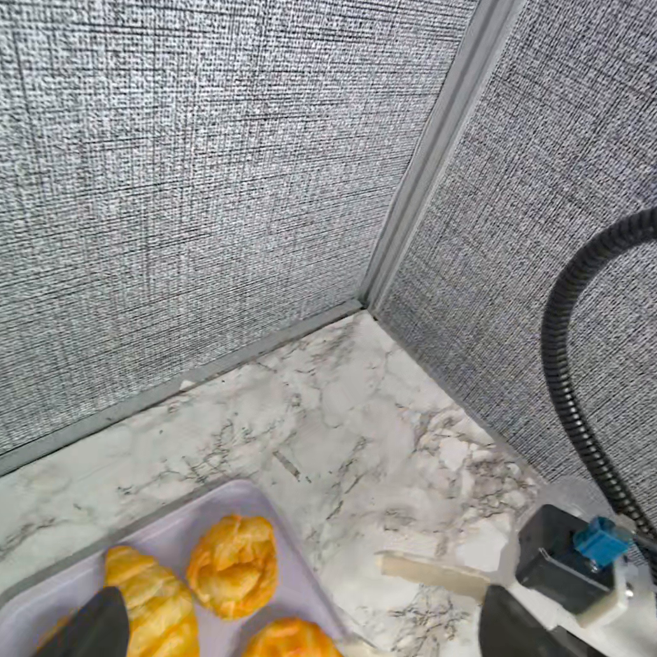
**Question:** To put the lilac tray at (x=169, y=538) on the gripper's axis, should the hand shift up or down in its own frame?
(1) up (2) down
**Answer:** 2

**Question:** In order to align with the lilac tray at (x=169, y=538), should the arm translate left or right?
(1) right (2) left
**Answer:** 2

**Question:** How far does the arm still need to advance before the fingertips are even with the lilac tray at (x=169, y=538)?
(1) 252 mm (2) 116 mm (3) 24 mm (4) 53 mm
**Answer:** 1

